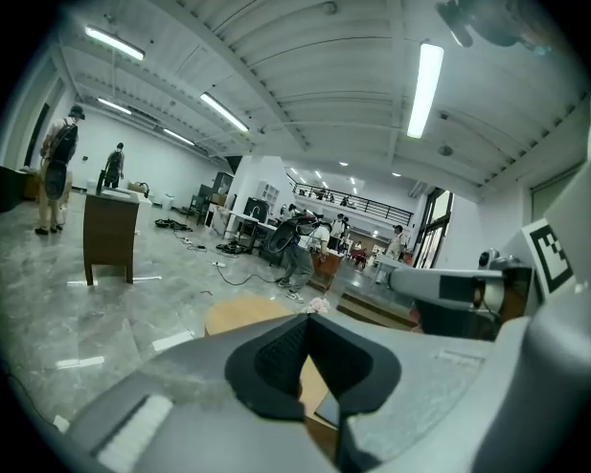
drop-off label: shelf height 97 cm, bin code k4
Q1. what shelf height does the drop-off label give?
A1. the shelf height is 97 cm.

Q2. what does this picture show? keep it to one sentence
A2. a wide fisheye view of a large bright room with several people and some tables, with a dark gripper in the foreground.

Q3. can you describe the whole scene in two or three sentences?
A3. it's a big indoor space with a shiny grey floor, white walls and long lights on a pale ceiling. a few people stand or walk around among tables, equipment and cables, and there's a railing in the background. a dark gripper with grey parts around it fills the bottom of the view.

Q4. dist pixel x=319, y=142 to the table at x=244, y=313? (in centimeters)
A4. Looks like 325 cm.

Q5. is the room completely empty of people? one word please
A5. no

